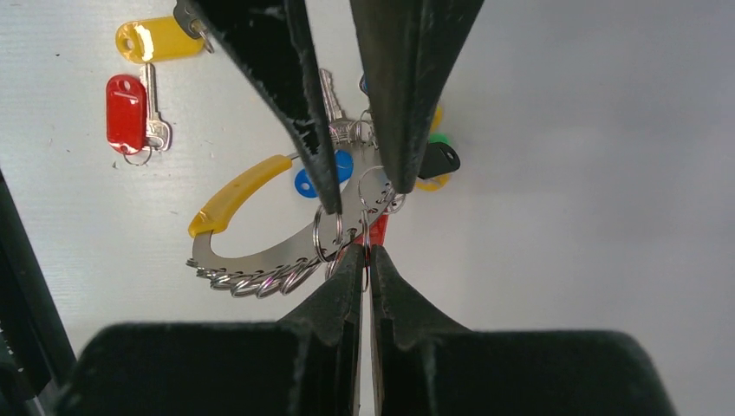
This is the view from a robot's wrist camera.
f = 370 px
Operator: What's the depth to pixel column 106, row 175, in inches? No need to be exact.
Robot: 10 in
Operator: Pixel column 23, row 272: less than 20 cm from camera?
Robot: no
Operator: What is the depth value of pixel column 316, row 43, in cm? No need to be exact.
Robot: 22 cm
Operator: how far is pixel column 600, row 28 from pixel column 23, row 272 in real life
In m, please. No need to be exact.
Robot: 0.44 m
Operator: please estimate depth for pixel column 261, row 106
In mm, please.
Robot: 236 mm
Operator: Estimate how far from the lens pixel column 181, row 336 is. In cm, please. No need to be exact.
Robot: 3 cm
